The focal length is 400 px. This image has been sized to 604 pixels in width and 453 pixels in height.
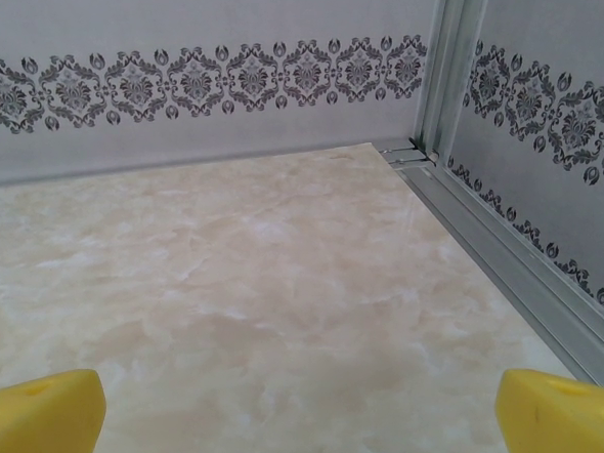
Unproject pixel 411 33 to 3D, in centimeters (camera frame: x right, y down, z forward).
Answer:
(11.2, -19.8, 41.6)

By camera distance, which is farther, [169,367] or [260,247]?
[260,247]

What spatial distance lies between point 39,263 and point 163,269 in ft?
0.296

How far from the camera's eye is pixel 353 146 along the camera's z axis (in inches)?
17.26

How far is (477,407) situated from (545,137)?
244 millimetres

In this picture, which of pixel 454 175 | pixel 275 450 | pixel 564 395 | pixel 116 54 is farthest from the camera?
pixel 454 175

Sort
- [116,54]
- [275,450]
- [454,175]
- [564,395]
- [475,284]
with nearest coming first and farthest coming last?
[564,395] < [275,450] < [475,284] < [116,54] < [454,175]

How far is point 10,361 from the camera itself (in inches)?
8.70

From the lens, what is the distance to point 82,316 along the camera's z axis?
0.248 meters

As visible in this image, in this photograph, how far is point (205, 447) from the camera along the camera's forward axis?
188mm

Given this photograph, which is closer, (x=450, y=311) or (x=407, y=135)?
(x=450, y=311)

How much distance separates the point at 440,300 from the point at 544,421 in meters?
0.199

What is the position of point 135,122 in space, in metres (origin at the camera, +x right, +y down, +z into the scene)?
(-0.162, -0.101, 0.391)

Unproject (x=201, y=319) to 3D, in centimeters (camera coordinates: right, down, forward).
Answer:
(-6.3, 5.8, 25.0)

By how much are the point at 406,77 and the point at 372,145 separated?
0.083 metres

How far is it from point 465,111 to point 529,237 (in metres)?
0.152

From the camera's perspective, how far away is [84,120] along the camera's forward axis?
14.85 inches

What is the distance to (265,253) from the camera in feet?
0.988

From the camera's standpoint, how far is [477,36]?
0.400 metres

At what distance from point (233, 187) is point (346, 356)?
0.657 ft

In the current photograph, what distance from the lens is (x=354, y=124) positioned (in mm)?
458

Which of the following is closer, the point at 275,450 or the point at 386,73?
the point at 275,450

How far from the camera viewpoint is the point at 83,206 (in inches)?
13.48
